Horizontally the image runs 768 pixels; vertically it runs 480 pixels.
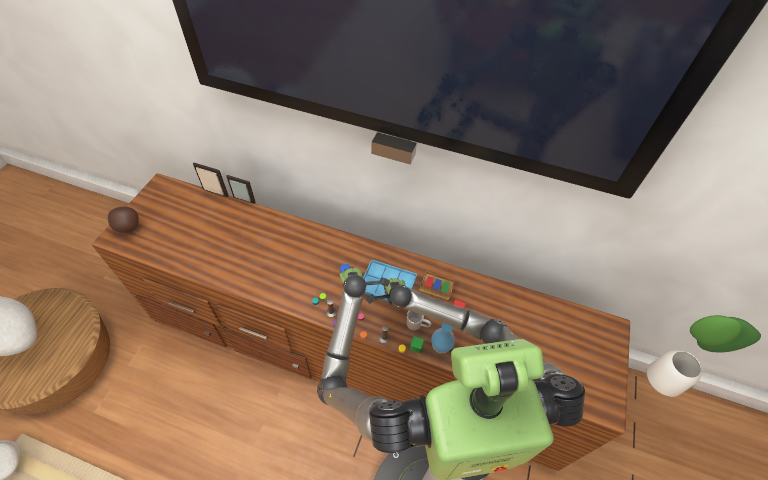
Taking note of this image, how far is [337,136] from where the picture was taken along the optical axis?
207.4 centimetres

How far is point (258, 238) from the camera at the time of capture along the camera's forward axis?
82.94 inches

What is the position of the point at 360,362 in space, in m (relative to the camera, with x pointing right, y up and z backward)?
(-0.102, -0.532, -2.022)

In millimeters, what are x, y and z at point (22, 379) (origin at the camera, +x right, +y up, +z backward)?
(-1700, -656, -2190)

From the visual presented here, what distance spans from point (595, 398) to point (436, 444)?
94.2 cm

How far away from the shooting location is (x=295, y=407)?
239.3 cm

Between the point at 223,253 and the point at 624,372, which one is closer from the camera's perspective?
the point at 624,372

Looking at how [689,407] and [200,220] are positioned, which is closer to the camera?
[200,220]

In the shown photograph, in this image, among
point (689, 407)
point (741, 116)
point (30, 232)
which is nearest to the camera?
point (741, 116)

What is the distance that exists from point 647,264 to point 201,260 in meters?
1.94

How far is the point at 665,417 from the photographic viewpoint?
7.961 ft

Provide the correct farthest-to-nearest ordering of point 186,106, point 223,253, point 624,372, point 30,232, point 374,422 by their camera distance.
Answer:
point 30,232 → point 186,106 → point 223,253 → point 624,372 → point 374,422

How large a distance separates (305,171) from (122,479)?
167.9cm

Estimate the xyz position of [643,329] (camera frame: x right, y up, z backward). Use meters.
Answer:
(1.325, -0.457, -2.378)

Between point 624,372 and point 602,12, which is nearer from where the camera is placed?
point 602,12

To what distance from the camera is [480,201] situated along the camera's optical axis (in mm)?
2077

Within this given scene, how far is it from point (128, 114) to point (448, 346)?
2.07 m

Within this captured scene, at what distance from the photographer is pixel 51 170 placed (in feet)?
10.44

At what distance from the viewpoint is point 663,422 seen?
7.910ft

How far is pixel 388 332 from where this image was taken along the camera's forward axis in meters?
1.86

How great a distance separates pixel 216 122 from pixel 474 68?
4.594 feet

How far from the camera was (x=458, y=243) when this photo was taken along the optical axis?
7.743 ft

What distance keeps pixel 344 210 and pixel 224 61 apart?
3.196ft
